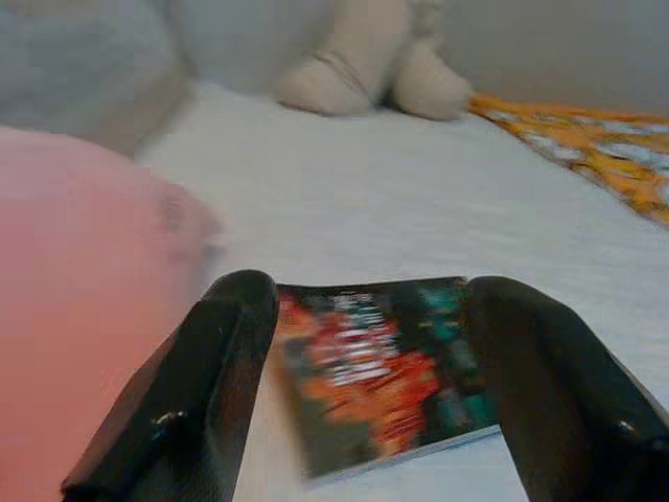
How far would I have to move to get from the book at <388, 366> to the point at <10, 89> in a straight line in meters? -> 0.430
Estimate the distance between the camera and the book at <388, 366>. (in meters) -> 0.289
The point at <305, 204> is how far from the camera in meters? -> 0.538
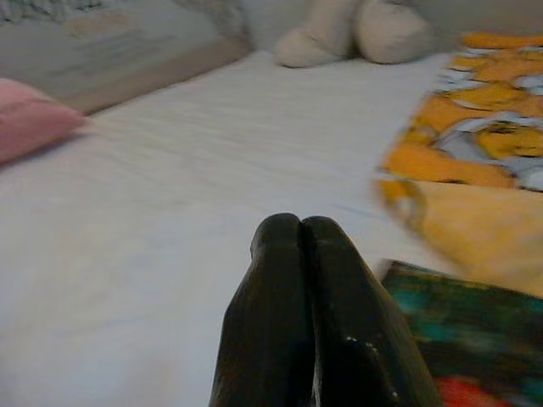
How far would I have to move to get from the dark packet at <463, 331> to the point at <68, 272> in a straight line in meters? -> 0.397
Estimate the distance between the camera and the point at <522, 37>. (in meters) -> 0.884
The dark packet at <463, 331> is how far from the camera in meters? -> 0.243
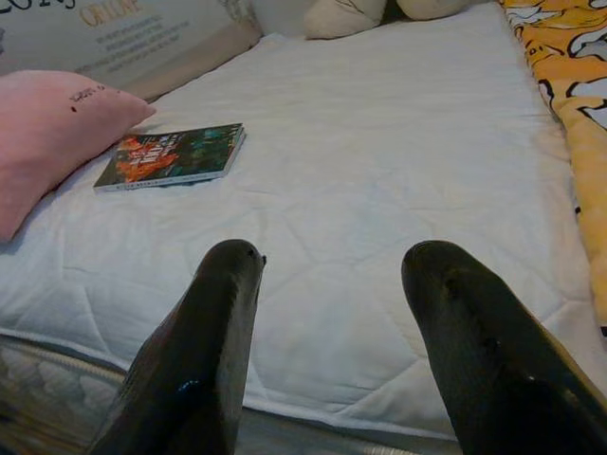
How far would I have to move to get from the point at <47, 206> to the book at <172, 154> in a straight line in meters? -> 0.179
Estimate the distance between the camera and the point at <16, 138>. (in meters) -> 0.511
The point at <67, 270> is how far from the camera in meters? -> 0.429
